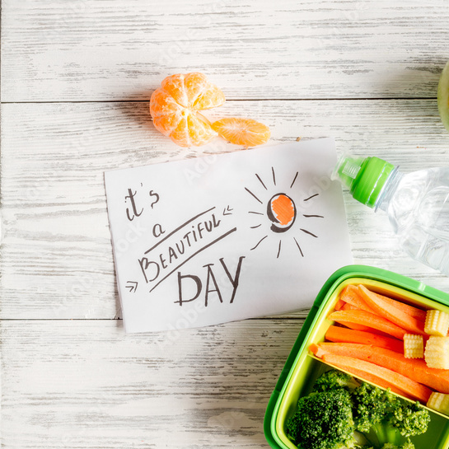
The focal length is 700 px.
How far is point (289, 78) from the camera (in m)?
0.47
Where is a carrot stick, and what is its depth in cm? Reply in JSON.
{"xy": [402, 367], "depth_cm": 44.0}
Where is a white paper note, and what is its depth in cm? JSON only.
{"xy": [226, 234], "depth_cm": 47.4}
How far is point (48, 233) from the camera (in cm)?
48.2
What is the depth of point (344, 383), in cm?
44.3
